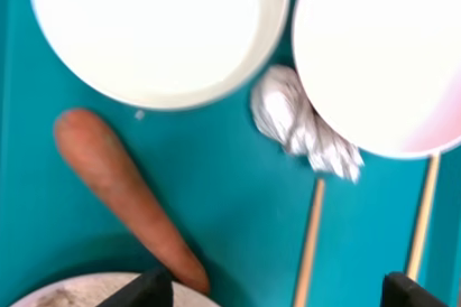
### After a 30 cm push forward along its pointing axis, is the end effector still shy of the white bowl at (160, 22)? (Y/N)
N

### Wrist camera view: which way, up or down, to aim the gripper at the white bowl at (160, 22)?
Up, toward the white bowl at (160, 22).

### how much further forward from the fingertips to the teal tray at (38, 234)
10.5 cm ahead.

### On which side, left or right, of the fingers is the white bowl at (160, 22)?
Looks like left.

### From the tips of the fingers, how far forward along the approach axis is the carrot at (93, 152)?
Looks like 10.6 cm.

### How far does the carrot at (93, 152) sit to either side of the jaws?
About 9.9 cm to the left, I think.

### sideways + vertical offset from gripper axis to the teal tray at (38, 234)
In the gripper frame, pointing the fingers straight at the teal tray at (38, 234) calls for a shift of 14.5 cm to the left and 6.6 cm down.

